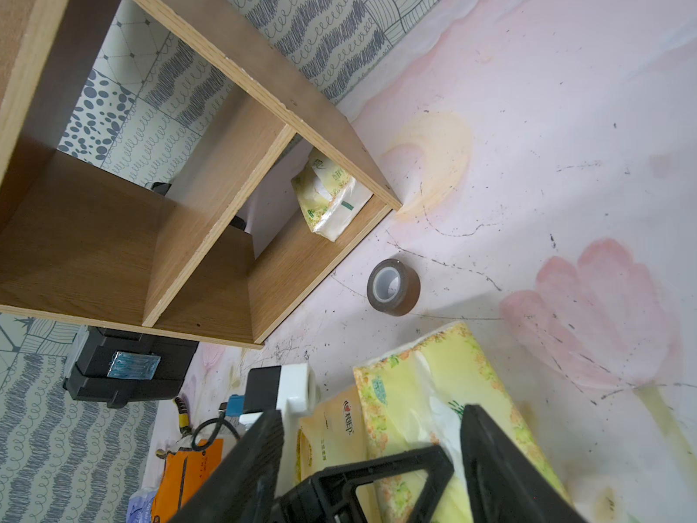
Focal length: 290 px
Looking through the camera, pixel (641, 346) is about 7.2 in away.
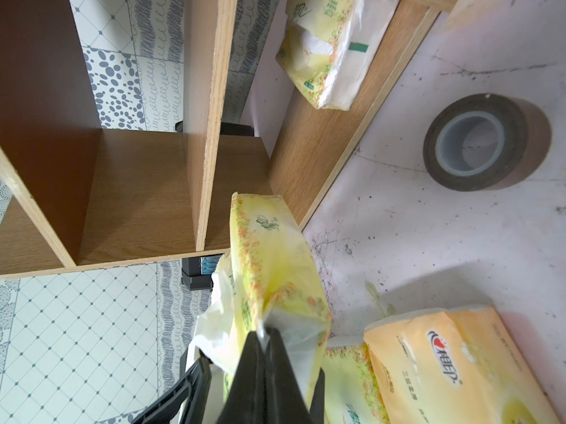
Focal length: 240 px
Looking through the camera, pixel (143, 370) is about 24.7 in away.
